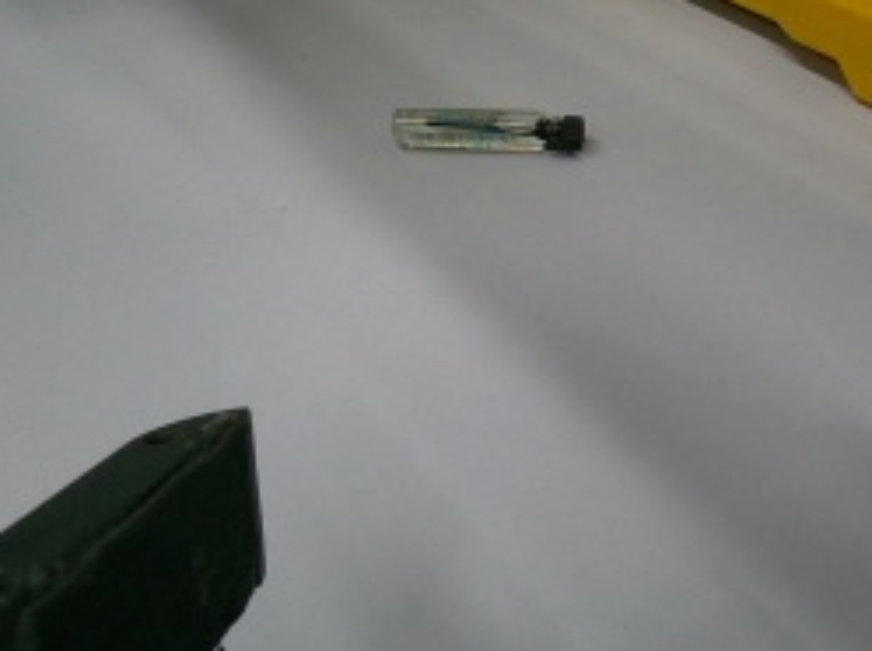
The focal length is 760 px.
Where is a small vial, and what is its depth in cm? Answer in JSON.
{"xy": [499, 131], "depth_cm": 20.4}
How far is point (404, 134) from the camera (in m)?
0.210
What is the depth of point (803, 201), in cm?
18.7
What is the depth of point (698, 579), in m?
0.132
